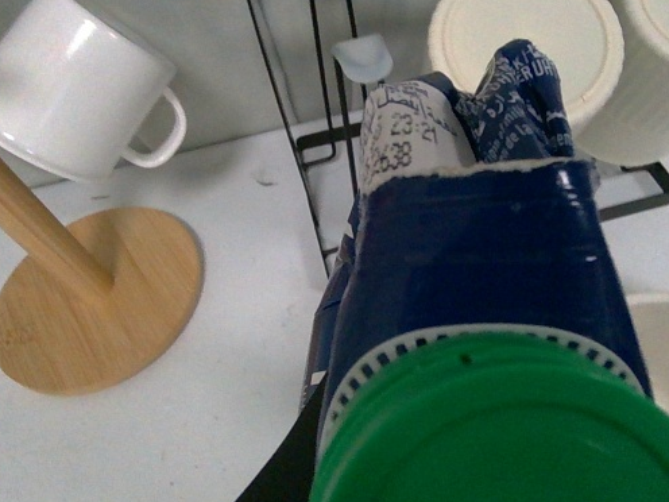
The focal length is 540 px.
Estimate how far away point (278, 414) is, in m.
0.285
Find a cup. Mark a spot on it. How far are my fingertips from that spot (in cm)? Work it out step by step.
Where the fingertips would meet: at (416, 316), depth ~ 10.2 cm
Cup: at (69, 85), depth ~ 22.8 cm
Forward = object depth - fingertip depth = 22.8 - 10.2 = 12.6 cm
Right of the fingertips ~ -13.7 cm
Down from the fingertips ~ -7.1 cm
Straight-line distance = sqrt(forward**2 + right**2 + down**2) = sqrt(12.6**2 + (-13.7)**2 + (-7.1)**2) = 19.9 cm
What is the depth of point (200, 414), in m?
0.288
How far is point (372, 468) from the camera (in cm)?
5.0
